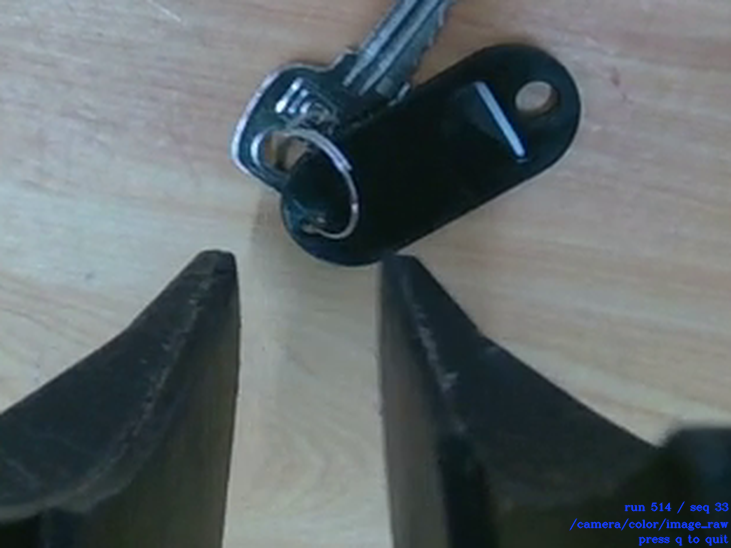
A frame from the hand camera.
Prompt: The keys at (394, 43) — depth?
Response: 147 mm

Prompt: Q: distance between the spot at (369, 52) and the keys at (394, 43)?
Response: 4 mm

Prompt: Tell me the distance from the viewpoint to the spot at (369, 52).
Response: 148 mm

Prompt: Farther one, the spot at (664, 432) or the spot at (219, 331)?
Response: the spot at (664, 432)

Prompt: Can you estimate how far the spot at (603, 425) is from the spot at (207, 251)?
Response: 82 mm

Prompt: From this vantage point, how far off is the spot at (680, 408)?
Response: 173 mm

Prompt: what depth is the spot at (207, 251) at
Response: 155 mm

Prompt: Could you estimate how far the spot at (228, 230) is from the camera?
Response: 163 mm

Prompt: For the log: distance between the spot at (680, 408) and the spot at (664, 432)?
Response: 5 mm

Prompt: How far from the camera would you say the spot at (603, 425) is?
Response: 88 mm

